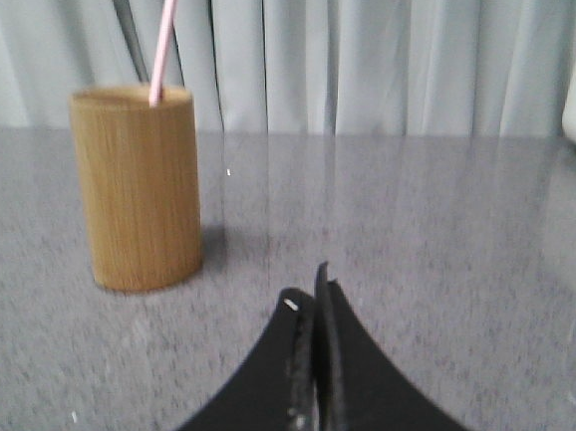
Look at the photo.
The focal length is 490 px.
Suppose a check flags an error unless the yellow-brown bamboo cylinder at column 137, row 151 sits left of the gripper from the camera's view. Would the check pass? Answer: yes
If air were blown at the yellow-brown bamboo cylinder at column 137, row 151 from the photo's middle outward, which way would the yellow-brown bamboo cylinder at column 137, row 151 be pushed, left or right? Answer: left
